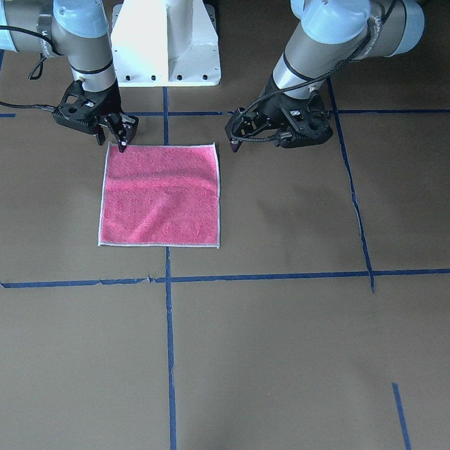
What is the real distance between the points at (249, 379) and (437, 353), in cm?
35.7
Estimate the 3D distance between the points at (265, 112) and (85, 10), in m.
0.314
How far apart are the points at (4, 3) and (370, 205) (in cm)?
78.0
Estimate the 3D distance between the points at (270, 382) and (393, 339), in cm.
25.0
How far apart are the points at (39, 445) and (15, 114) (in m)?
0.686
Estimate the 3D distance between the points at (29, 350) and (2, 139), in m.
0.474
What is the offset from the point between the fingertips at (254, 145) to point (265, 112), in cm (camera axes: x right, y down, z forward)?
0.1, -3.0, -12.2
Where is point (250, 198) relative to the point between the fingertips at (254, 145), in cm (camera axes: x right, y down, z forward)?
0.3, 9.3, 9.6
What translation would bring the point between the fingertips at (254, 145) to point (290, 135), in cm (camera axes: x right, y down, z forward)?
3.0, 1.8, -17.9
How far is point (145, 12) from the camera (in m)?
0.930
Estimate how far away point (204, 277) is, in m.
0.846
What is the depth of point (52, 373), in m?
0.758
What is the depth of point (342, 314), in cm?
82.0
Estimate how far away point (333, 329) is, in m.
0.811
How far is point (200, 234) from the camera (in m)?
0.877
